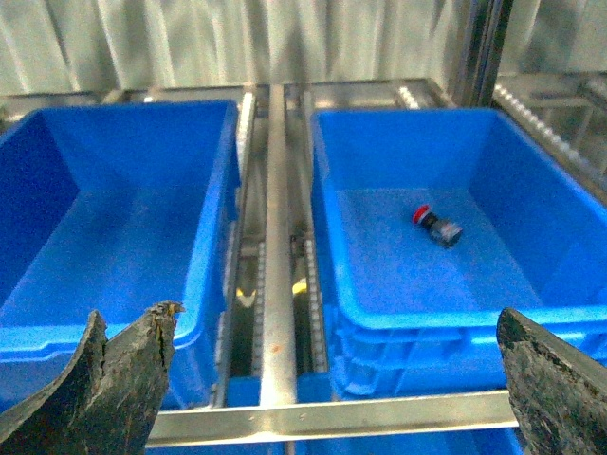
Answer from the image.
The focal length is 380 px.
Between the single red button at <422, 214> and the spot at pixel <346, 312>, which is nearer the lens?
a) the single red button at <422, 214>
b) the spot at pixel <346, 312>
b
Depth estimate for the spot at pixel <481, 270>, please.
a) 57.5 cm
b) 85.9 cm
a
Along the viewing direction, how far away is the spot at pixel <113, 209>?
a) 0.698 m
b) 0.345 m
a
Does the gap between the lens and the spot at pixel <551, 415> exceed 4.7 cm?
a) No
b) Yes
b
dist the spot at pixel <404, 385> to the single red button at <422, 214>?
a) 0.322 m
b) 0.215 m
a
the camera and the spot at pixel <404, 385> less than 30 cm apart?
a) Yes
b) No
b
